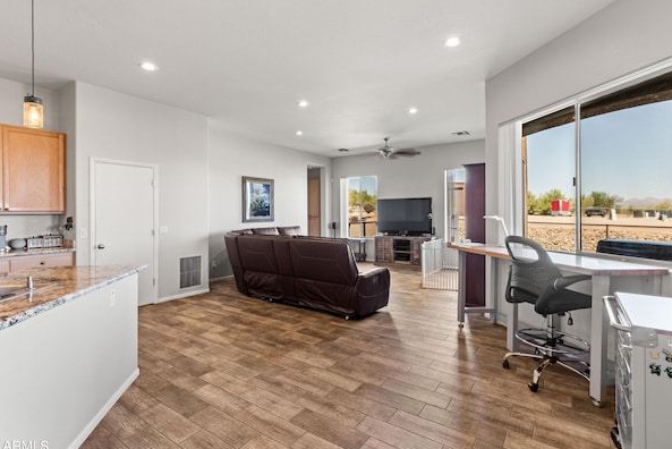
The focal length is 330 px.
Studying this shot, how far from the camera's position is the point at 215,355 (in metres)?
3.12

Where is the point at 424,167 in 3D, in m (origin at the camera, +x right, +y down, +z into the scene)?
(2.27, -1.47, 8.50)

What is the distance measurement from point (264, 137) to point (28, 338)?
6.39 meters

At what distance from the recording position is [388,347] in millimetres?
3333

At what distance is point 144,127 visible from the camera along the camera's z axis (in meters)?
4.76

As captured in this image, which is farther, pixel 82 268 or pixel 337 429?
pixel 82 268

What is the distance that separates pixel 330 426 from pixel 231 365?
1226 millimetres

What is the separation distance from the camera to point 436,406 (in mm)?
2297

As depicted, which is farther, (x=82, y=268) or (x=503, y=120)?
(x=503, y=120)

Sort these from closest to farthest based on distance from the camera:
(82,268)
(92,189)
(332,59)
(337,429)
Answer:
(337,429), (82,268), (332,59), (92,189)

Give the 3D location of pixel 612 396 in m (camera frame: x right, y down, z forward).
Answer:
(2.03, 1.26, 2.44)

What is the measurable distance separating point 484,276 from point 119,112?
17.8ft

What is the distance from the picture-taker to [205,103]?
4975mm

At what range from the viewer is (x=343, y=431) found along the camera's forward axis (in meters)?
2.03

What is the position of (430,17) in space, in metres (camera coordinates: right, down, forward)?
(0.79, -1.75, 2.81)

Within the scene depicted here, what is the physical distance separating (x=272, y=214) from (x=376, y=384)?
19.8 ft

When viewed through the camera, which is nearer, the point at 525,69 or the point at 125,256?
the point at 525,69

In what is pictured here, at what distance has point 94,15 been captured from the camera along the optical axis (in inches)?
107

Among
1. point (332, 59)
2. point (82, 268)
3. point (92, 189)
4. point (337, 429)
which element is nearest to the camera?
point (337, 429)

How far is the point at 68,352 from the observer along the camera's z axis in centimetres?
177

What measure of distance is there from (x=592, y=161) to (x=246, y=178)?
6175mm

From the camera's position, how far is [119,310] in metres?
2.37

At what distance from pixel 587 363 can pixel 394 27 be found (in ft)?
11.0
